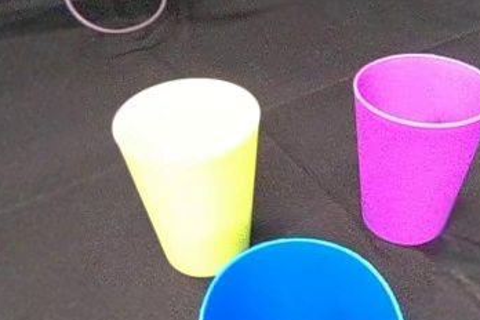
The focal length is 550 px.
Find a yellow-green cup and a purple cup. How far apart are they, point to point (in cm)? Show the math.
Yellow-green cup: at (185, 134), depth ≈ 26.0 cm
Purple cup: at (425, 106), depth ≈ 28.4 cm
Gap in the image plane ≈ 12.3 cm
Depth gap = 28.4 - 26.0 = 2.4 cm
Distance = √(gap in the image plane² + depth gap²) = √(12.3² + 2.4²) = 12.5 cm
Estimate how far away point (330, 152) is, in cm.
34.5
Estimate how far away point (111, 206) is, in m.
0.32
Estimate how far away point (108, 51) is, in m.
0.46
